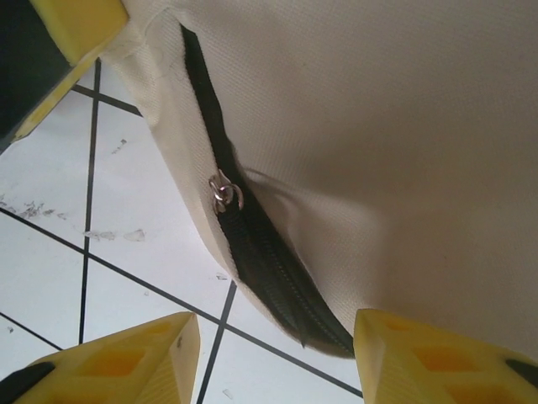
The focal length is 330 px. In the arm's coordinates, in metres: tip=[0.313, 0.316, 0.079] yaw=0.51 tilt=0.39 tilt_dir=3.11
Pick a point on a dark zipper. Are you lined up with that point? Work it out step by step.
Dark zipper: pixel (271, 263)
Spot straight below the gripper: (307, 270)
Error right in the picture ~ -0.013 m
Error up in the picture ~ 0.004 m
Picture right, in the arm's axes = (cos(yaw), sin(yaw)) = (cos(0.51), sin(0.51)) = (0.873, 0.488)
Picture up, in the arm's axes = (-sin(yaw), cos(yaw)) = (-0.488, 0.873)
Move = error right * picture right + error up * picture up = -0.013 * (0.873, 0.488) + 0.004 * (-0.488, 0.873) = (-0.013, -0.003) m
Target = tip + move = (0.313, 0.316) + (-0.013, -0.003) = (0.300, 0.313) m
Length of the move = sqrt((-0.013)**2 + (-0.003)**2) = 0.013 m
Lined up (within 0.02 m)? 0.013 < 0.02, so yes
